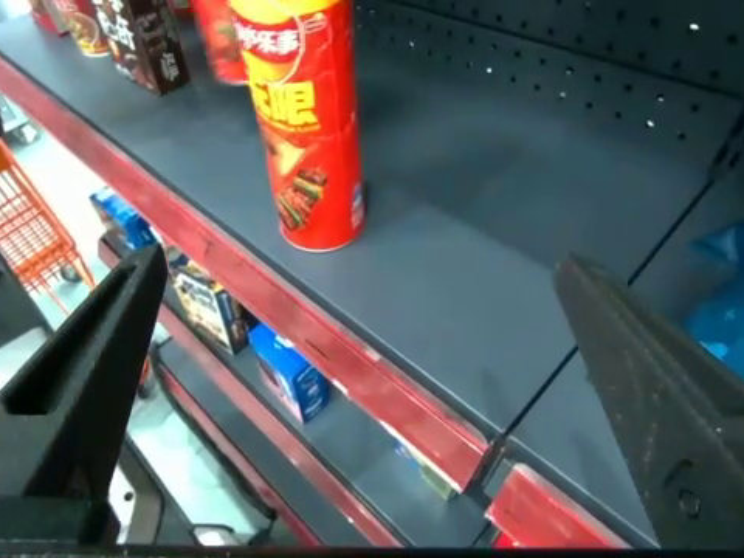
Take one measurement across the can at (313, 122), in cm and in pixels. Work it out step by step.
Real size: about 6.0 cm
Edges: (259, 126), (358, 120)
Size in the image = sqrt((358 - 259)^2 + (126 - 120)^2) = 99 px
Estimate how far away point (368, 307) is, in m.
0.341
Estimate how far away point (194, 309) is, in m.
0.767
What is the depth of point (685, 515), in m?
0.078
